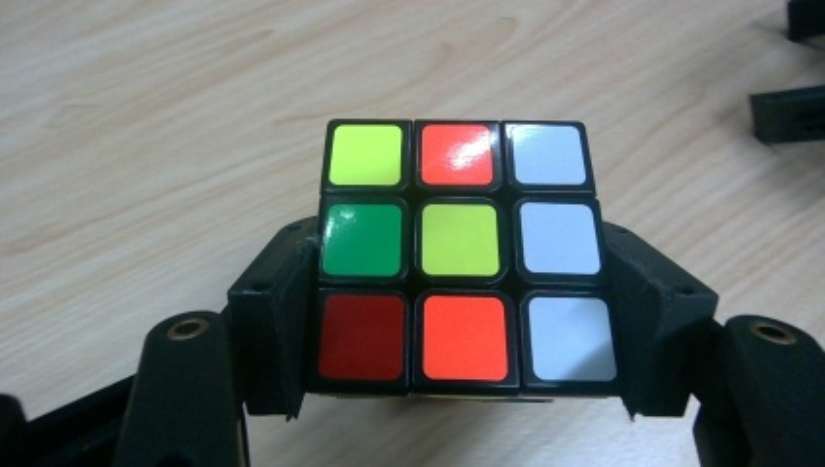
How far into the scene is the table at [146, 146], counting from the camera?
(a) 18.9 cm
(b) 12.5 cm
(a)
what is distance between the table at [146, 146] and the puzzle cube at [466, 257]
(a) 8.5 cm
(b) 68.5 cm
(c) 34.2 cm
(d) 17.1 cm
(d)
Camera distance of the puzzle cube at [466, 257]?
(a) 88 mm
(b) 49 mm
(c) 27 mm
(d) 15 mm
(a)
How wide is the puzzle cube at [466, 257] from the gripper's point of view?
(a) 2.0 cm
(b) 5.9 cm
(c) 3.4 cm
(b)
